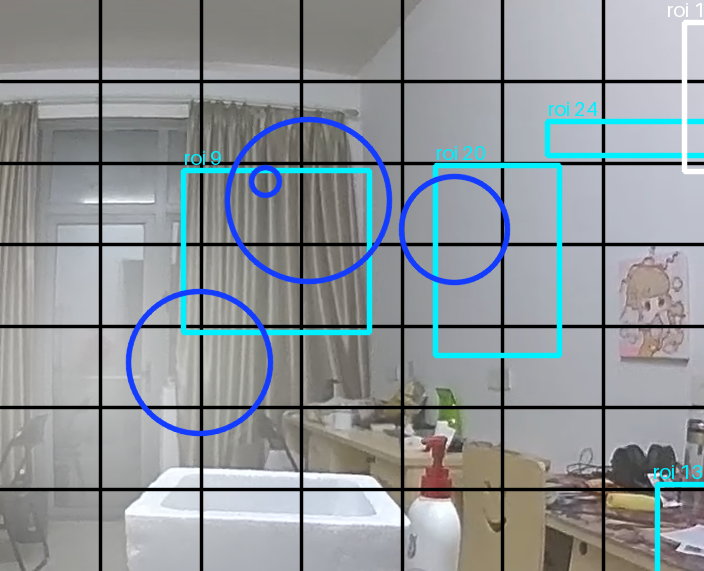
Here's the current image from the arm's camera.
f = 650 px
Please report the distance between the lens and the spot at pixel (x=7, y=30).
around 3.47 metres

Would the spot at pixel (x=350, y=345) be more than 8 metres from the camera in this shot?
no

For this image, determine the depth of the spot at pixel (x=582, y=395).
around 2.08 metres

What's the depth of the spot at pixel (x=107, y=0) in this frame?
around 3.38 metres

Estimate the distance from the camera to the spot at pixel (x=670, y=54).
around 1.73 metres

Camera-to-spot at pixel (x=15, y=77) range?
around 3.85 metres

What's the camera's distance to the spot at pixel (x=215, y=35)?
around 3.94 metres

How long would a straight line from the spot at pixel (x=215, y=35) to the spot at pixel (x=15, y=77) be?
around 1.36 metres

